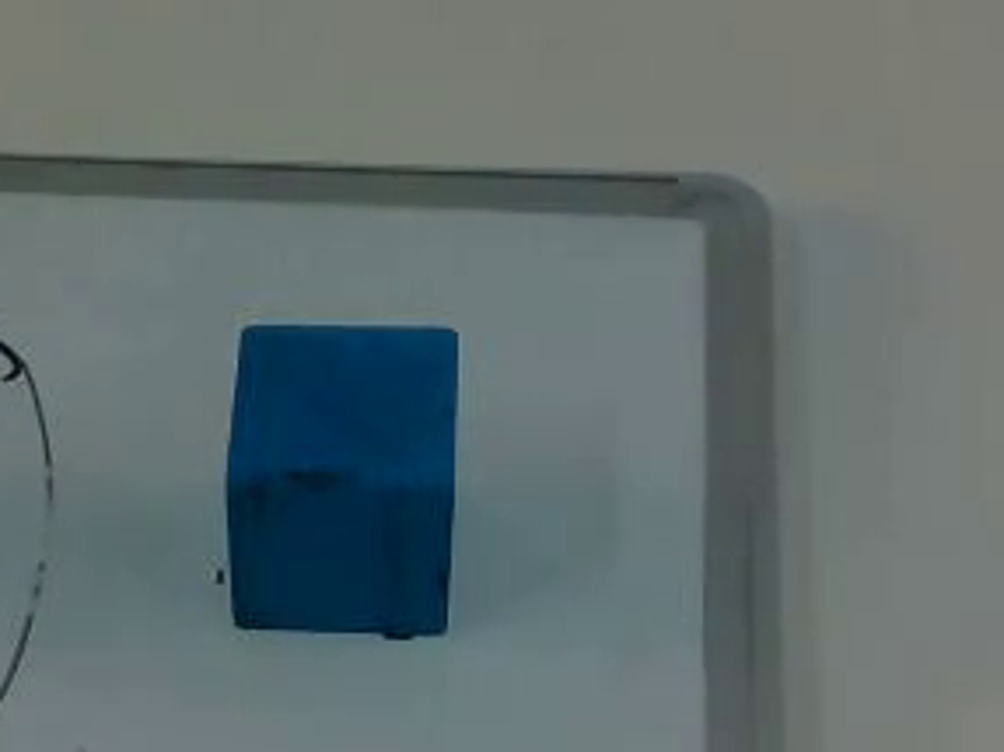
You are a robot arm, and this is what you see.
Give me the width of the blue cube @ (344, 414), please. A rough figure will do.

about 5cm

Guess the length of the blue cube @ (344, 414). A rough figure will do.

about 7cm

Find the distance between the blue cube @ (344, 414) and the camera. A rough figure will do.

about 45cm

